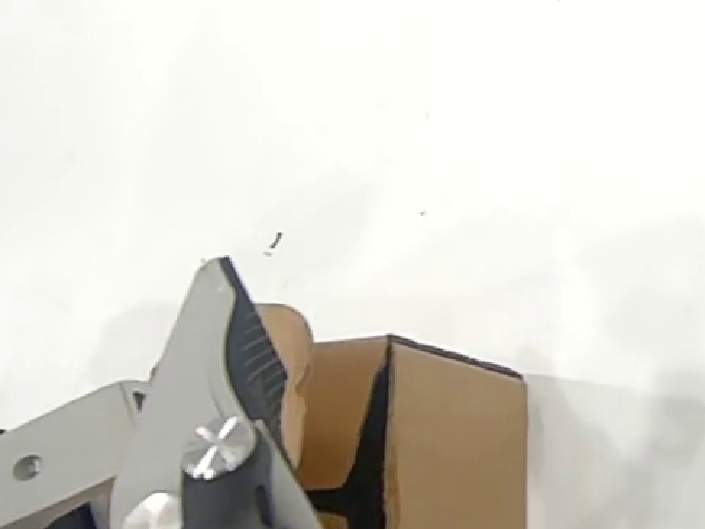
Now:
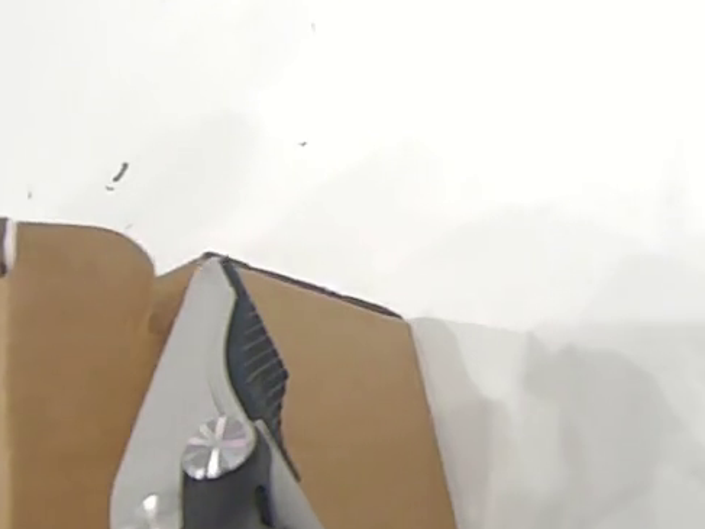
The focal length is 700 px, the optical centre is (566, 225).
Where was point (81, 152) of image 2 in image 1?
[237, 226]
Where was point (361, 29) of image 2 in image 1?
[467, 117]
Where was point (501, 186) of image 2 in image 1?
[592, 251]
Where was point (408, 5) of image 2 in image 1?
[507, 94]
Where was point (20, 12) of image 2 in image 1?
[182, 107]
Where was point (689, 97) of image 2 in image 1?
out of view
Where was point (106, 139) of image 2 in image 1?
[257, 215]
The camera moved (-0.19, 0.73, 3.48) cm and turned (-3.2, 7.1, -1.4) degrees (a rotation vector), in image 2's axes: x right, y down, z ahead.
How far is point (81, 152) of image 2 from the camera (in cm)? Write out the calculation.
Same point in image 1: (237, 226)
Lens distortion: too large to triangulate
Estimated depth ≈ 26.0 cm
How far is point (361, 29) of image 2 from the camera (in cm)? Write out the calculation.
Same point in image 1: (467, 117)
Lens distortion: small
With the camera's turn undone = (467, 117) rotated by (3.2, -7.1, 1.4) degrees = (378, 70)
Parallax in y = 70 - 29 = 41 px
Pixels from centre = 70 - 225 = -155 px
Depth = (focal length * move down - pixels from centre * move ahead) / parallax = (700 * 0.73 - (-155) * 3.48) / 41 = (511 - (-539.4)) / 41 = 1050.4 / 41 = 25.6 cm
